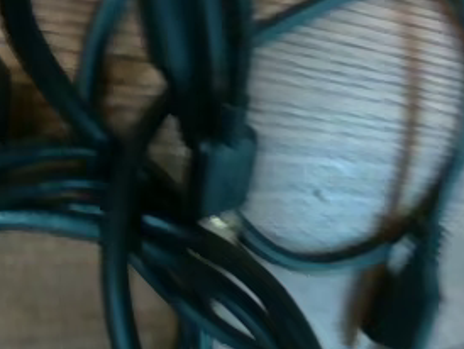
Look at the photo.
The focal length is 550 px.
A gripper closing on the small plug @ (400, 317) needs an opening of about 1.9 cm.
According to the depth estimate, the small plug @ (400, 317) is 18.0 cm from the camera.
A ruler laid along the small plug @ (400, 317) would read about 4.4 cm.
